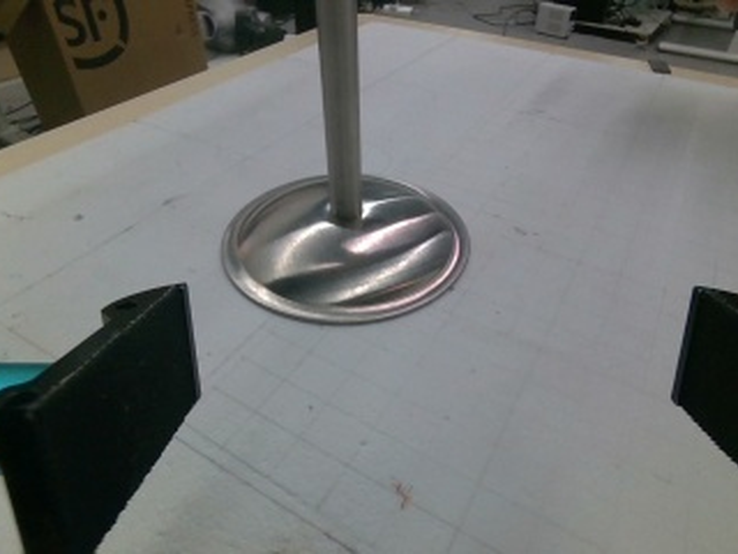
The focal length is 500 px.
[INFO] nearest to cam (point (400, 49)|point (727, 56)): point (400, 49)
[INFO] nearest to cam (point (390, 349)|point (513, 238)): point (390, 349)
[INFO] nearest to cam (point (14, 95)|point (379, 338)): point (379, 338)
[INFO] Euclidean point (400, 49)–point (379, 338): 46.0 centimetres
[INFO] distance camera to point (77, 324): 25.1 centimetres
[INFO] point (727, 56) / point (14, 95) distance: 339.4 centimetres
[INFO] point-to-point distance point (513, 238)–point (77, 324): 24.6 centimetres
